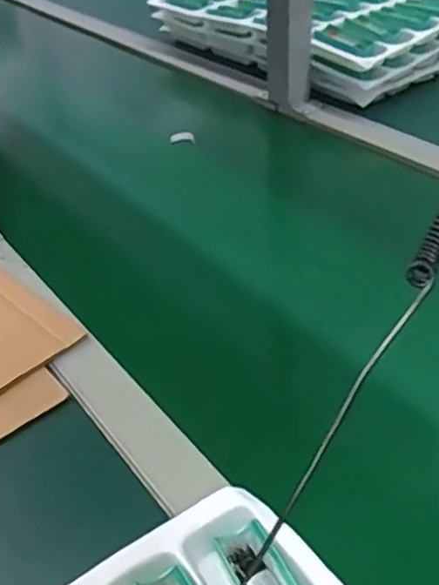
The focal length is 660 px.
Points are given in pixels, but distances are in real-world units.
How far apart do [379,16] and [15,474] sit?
29.11 inches

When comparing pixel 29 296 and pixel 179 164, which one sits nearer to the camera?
pixel 29 296

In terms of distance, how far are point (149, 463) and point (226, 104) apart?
68.9 centimetres

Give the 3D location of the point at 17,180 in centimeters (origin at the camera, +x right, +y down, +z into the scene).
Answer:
(-36.2, -20.1, 115.8)

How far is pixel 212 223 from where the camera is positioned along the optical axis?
3.880ft

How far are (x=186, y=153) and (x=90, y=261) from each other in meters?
0.29

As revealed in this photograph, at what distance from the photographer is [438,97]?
90.8 cm

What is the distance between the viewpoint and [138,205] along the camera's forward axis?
1269mm

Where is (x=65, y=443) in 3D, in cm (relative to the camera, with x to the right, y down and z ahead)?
(-10.2, 10.0, 43.7)

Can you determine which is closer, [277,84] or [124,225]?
[277,84]

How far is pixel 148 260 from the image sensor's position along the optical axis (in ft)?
4.21

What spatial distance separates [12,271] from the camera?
1.966 ft

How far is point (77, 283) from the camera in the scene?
4.134 ft

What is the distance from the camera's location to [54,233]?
4.137 feet

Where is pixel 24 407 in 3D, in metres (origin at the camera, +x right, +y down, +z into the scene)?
(-0.136, 0.081, 0.458)

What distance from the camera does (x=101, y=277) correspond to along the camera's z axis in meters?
1.26

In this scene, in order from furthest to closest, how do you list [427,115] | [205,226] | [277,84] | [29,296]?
[205,226] → [427,115] → [277,84] → [29,296]

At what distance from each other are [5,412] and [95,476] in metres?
0.09

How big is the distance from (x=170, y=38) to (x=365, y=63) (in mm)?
402

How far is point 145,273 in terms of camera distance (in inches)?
50.91

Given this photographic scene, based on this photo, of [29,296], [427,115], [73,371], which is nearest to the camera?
[73,371]

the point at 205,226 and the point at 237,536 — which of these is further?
the point at 205,226

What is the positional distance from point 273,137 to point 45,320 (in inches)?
20.03
